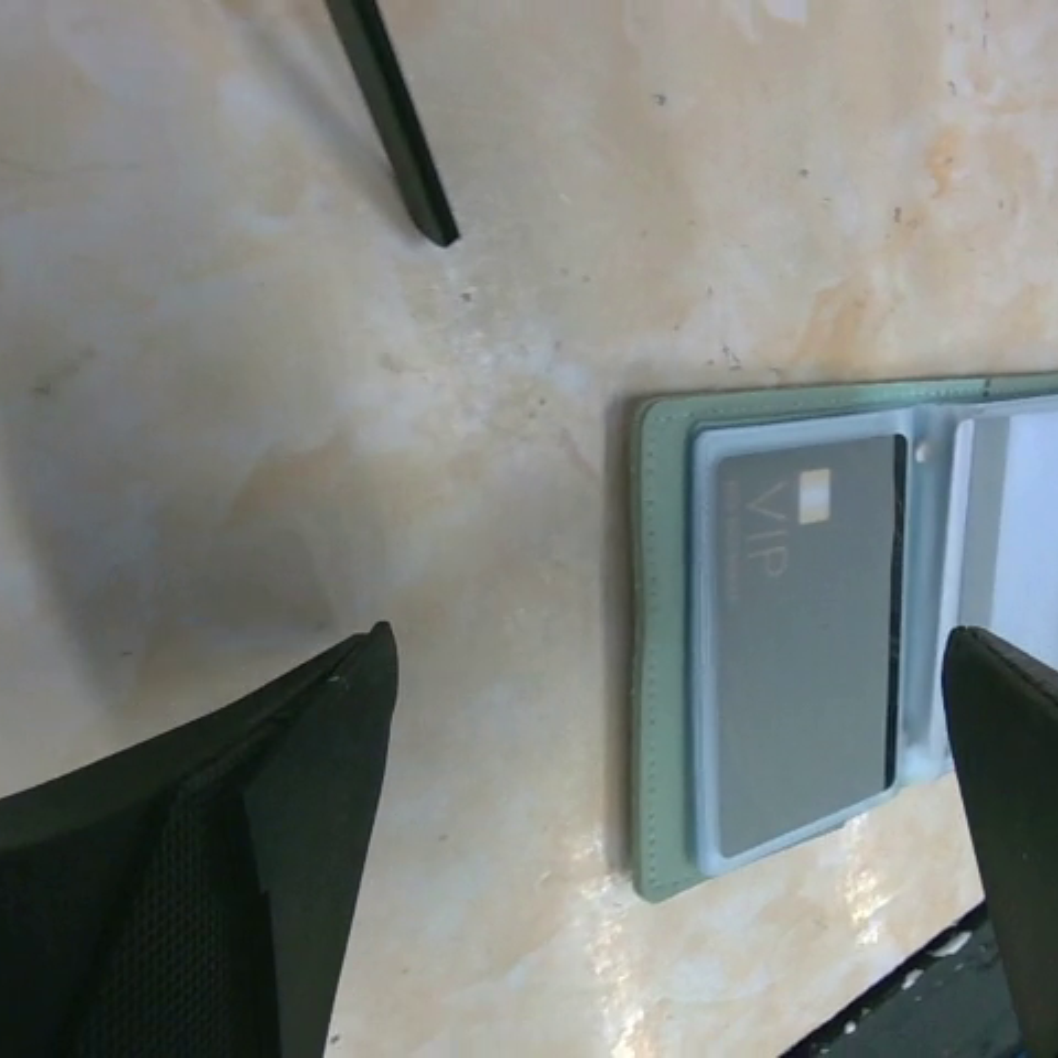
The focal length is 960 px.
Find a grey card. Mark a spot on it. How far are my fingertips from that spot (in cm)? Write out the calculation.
Where the fingertips would meet: at (668, 653), depth ≈ 14.9 cm
Grey card: at (805, 571), depth ≈ 20.0 cm
Ahead = object depth − fingertip depth = 20.0 − 14.9 = 5.1 cm
Right of the fingertips ≈ 2.9 cm
Down from the fingertips ≈ -1.0 cm
Straight-line distance = √(ahead² + right² + down²) = √(5.1² + 2.9² + (-1.0)²) = 6.0 cm
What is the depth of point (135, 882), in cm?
7.7
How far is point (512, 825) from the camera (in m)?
0.183
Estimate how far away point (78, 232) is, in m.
0.126
